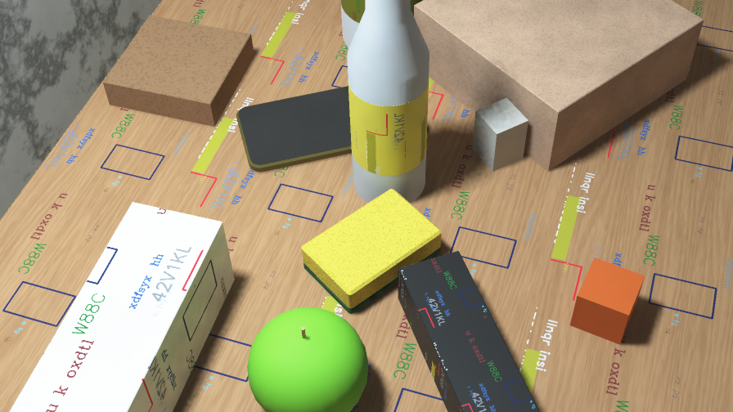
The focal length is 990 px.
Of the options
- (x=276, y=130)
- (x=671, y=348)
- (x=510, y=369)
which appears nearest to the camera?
(x=510, y=369)

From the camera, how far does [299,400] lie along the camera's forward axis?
630 mm

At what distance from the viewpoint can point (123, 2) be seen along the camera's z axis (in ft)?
5.214

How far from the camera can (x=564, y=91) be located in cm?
78.8

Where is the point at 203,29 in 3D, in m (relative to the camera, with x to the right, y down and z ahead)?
(-0.151, -0.164, 0.912)

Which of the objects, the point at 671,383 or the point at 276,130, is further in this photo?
the point at 276,130

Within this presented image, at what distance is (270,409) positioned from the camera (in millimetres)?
643

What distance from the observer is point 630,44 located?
0.823 m

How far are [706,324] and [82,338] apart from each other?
443 millimetres

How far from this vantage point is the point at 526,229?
787mm

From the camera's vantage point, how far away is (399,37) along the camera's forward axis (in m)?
0.684

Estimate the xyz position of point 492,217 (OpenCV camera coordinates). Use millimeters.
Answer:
(102, 9, 796)

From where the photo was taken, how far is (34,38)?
1.377 metres

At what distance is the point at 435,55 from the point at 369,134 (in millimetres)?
165

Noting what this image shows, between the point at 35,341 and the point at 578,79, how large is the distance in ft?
1.532

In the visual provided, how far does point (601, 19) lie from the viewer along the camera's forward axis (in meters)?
0.845

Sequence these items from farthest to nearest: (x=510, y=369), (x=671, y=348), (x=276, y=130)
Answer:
(x=276, y=130) > (x=671, y=348) > (x=510, y=369)

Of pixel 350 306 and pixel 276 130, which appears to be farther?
pixel 276 130

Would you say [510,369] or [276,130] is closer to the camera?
[510,369]

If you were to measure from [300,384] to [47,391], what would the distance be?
6.24 inches

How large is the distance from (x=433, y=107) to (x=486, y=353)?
0.284 metres

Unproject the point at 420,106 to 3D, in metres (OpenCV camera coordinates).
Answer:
(0.040, -0.074, 0.733)

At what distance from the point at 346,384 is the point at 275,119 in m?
0.303
